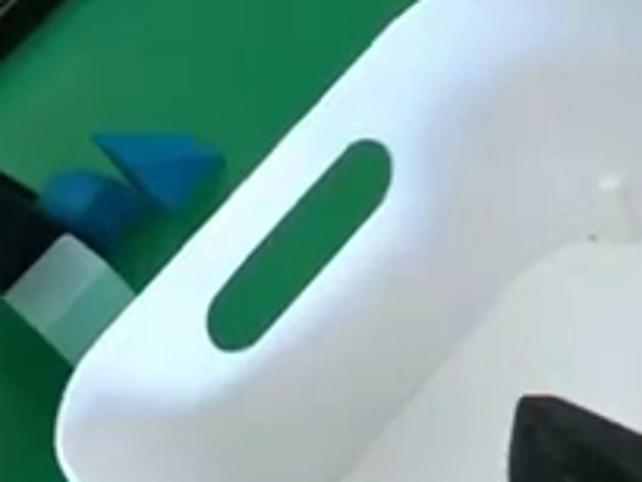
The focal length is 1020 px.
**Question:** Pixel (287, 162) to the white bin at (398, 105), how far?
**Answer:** Roughly 2.7 cm.

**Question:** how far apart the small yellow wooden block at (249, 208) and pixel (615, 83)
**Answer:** Not in the image.

